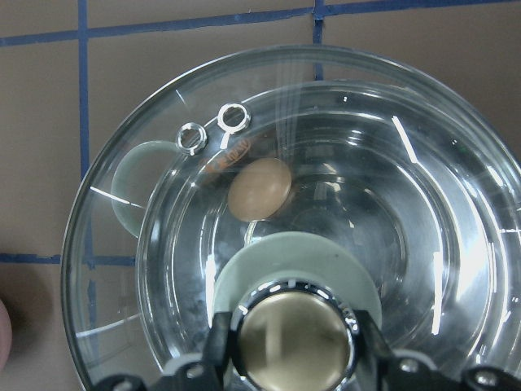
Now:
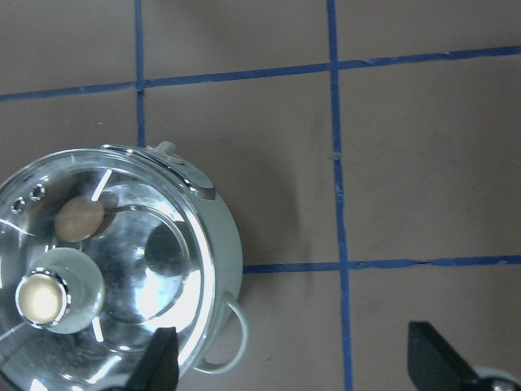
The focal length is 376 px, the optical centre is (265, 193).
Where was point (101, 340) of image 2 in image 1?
hidden
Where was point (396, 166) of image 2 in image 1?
out of view
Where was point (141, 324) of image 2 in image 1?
hidden
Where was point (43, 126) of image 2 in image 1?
[183, 68]
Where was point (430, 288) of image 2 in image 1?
out of view
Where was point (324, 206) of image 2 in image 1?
out of view
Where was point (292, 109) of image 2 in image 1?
out of view
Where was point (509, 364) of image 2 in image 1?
out of view
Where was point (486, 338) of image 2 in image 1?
out of view
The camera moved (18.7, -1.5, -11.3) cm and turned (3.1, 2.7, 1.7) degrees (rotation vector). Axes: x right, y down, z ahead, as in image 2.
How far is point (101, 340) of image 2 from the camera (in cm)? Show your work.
In image 1: hidden, so can't triangulate
Depth by eye ≈ 39.8 cm
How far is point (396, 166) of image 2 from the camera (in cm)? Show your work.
In image 1: out of view, so can't triangulate
Depth by eye ≈ 43.9 cm
